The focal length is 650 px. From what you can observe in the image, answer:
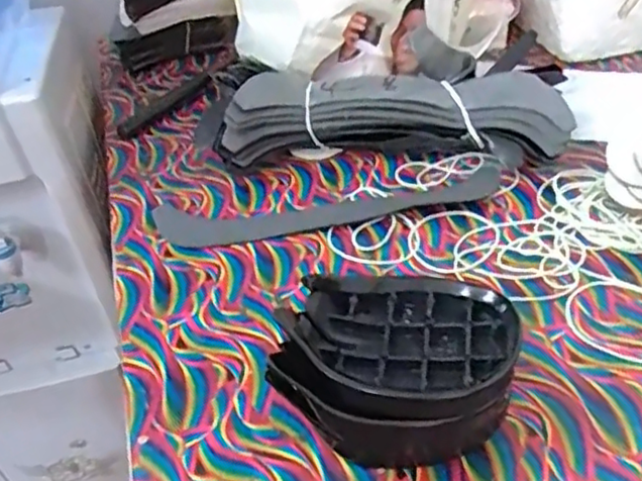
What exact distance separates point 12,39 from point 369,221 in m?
0.41

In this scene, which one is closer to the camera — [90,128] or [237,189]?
[237,189]

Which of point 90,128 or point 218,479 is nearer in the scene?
point 218,479

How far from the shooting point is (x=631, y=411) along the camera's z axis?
0.39 metres

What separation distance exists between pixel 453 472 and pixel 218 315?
0.666ft

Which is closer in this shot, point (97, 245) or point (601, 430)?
point (601, 430)

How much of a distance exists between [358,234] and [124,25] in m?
0.47

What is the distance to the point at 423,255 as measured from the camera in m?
0.51

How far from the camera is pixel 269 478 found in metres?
0.38

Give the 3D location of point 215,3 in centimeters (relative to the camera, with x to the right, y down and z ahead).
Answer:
(-13.8, -31.0, 85.5)

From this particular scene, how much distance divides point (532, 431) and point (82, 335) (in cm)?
61.2

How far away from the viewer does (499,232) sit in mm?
523

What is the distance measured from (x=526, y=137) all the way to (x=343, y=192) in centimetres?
16.7

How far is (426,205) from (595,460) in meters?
0.25

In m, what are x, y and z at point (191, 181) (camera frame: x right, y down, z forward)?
(-0.125, -0.057, 0.627)

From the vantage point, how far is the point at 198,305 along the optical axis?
0.49m

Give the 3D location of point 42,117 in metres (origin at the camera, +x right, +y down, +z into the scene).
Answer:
(-0.260, -0.115, 0.609)

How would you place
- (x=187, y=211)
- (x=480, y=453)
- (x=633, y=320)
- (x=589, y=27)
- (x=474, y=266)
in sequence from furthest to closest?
1. (x=589, y=27)
2. (x=187, y=211)
3. (x=474, y=266)
4. (x=633, y=320)
5. (x=480, y=453)

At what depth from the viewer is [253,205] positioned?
57.6cm

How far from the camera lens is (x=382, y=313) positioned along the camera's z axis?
38.1cm

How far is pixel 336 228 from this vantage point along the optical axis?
1.785 feet

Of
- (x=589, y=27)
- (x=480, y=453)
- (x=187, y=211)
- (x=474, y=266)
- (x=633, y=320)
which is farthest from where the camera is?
(x=589, y=27)

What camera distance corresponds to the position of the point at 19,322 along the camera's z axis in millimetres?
796
